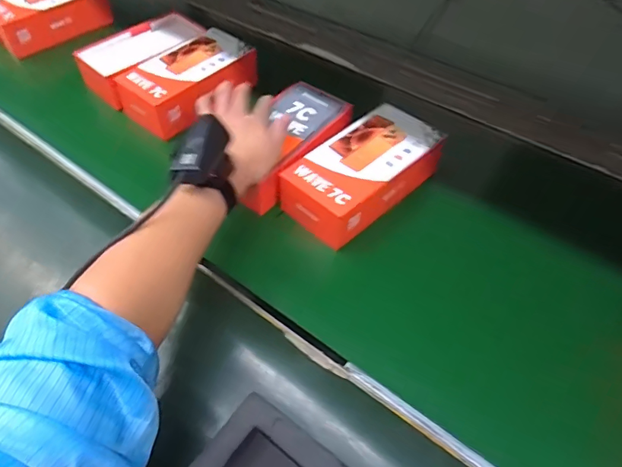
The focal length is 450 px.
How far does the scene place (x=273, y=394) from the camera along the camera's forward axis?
0.386 meters

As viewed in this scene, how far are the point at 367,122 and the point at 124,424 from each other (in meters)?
0.434

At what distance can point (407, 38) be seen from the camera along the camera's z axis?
1271 millimetres

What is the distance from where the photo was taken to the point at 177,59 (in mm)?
639

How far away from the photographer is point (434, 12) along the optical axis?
1.222 m

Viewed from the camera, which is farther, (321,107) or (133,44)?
(133,44)

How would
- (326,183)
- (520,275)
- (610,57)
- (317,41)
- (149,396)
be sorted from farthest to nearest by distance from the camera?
(610,57), (317,41), (520,275), (326,183), (149,396)

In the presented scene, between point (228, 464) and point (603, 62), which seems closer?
point (228, 464)

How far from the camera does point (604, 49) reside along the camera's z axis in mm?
1228

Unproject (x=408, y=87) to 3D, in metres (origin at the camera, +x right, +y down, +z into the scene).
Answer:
(0.153, -0.230, 0.757)

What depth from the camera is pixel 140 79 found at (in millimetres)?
597

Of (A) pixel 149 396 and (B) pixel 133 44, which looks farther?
(B) pixel 133 44

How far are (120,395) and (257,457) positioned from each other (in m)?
0.122

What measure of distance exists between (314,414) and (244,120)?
0.317 meters

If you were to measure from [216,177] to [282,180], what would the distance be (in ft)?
0.384

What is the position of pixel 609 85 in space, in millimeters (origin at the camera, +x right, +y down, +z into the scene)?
(773, -378, 1278)

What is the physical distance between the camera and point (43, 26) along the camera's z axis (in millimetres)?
736

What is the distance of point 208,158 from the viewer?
39.1 centimetres

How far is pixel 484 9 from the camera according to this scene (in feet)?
3.838

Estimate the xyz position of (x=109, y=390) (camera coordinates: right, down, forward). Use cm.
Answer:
(-12.3, 9.6, 25.4)

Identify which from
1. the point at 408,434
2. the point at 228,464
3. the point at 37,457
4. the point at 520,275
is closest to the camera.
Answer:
the point at 37,457

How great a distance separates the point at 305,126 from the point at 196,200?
0.737ft

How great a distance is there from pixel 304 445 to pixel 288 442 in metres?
0.012
